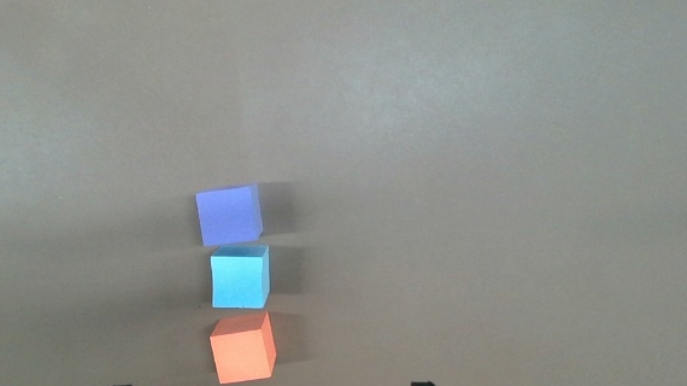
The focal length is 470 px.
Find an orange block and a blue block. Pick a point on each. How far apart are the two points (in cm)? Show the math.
Orange block: pixel (241, 339), depth ≈ 54.0 cm
Blue block: pixel (238, 267), depth ≈ 51.6 cm
Gap across the image ≈ 8.6 cm
Depth gap = 54.0 - 51.6 = 2.4 cm
Straight-line distance = sqrt(gap across the image^2 + depth gap^2) = sqrt(8.6^2 + 2.4^2) = 8.9 cm
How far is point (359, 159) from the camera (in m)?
0.548
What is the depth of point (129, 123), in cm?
55.3
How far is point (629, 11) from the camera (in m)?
0.503
